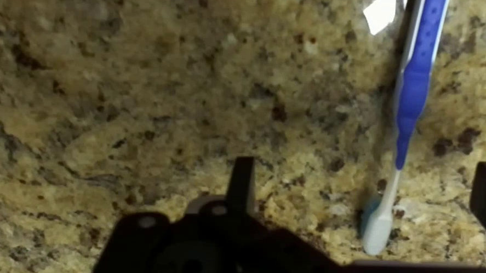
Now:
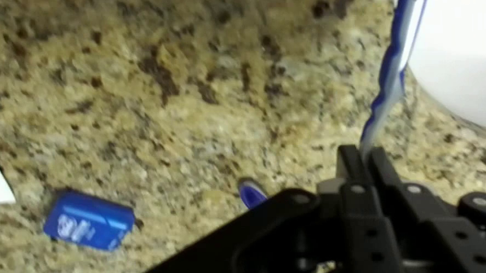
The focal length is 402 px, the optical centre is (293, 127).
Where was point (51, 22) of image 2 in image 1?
[160, 186]
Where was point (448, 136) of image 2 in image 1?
out of view
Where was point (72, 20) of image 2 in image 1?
[180, 182]
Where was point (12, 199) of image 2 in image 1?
out of view
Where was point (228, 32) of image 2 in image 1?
[341, 179]
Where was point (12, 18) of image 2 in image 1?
[123, 186]
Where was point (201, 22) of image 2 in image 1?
[313, 172]
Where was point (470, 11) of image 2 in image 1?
out of view
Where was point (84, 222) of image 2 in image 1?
out of view
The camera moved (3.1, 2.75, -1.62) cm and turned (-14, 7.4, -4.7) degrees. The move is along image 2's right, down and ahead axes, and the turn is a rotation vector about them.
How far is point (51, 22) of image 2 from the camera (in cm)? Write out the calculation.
In image 1: (160, 186)
Lens distortion: small
Corrected for the turn = (160, 186) rotated by (14, -7.4, 4.7) degrees = (99, 74)
Parallax in y = 74 - 22 = 52 px
Pixels from centre = 74 - 127 = -53 px
Depth = (focal length * move down - pixels from centre * move ahead) / parallax = (402 * 2.75 - (-53) * (-1.62)) / 52 = (1105.5 - 85.86) / 52 = 1019.64 / 52 = 19.6 cm
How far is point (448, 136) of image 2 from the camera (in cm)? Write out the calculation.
In image 1: out of view, so can't triangulate
Depth by eye: about 27.1 cm
